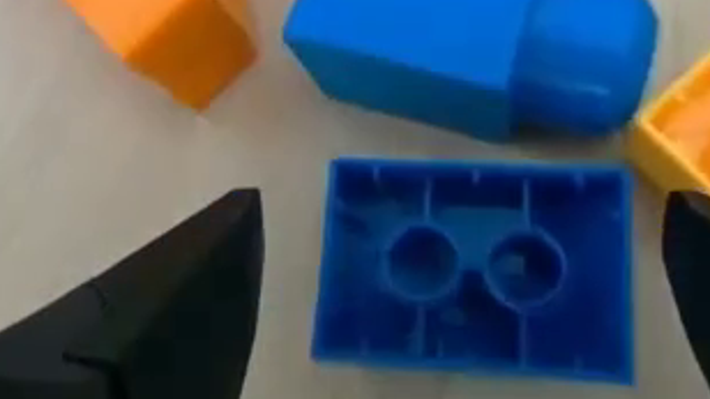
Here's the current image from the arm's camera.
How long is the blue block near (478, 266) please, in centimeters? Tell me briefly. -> 4.8cm or so.
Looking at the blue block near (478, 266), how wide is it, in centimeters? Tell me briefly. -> About 3.1cm across.
